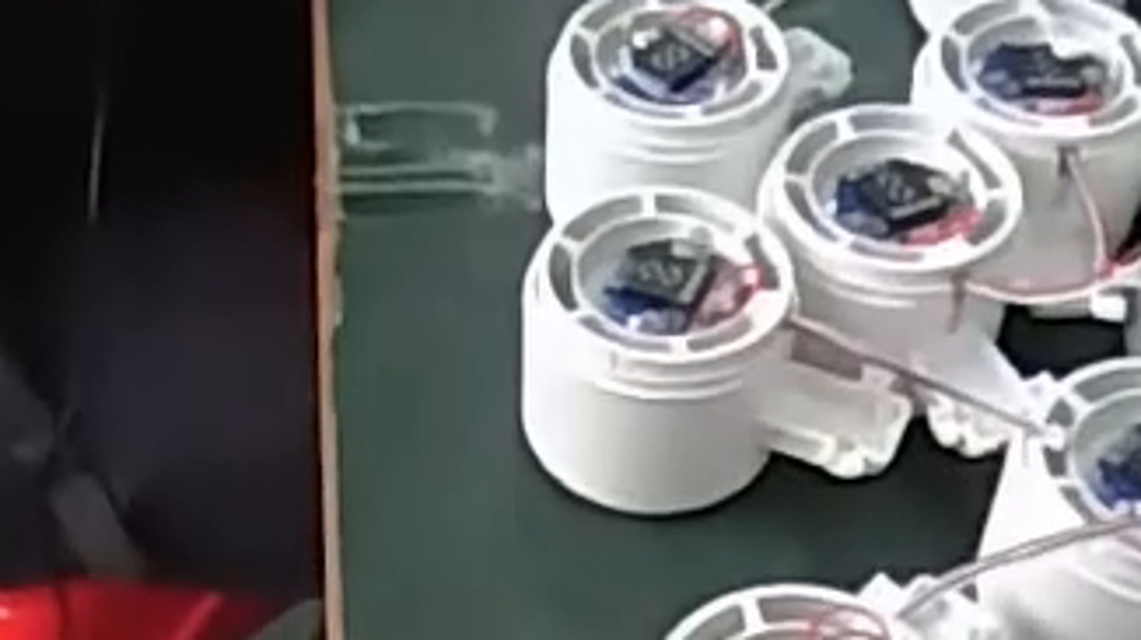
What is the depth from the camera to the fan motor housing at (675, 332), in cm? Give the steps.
Edges: (658, 187), (658, 516)
Real size across the view ≈ 7.3 cm
Size in the image = 516 - 187 = 329 px
Focal length ≈ 1980 px
Depth = focal length * real size / size in the image = 1980 * 7.3 / 329 = 43.9 cm
